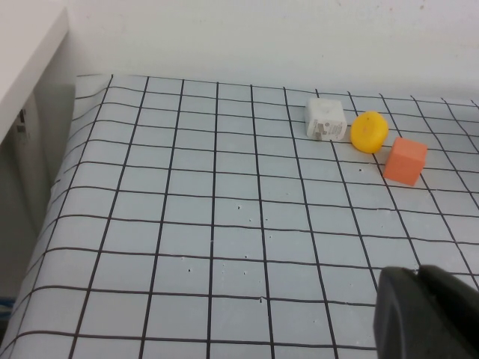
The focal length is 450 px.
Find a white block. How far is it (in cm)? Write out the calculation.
Position in the image: (325, 119)
Opposite edges: (305, 119), (345, 119)
Apparent size = 345 - 305 = 40 px
Actual size ≈ 4.8 cm
Depth = focal length · actual size / apparent size = 450 · 4.8 / 40 = 54.0 cm
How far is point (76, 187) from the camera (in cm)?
45.1
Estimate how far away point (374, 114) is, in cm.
54.8
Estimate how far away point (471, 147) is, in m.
0.596
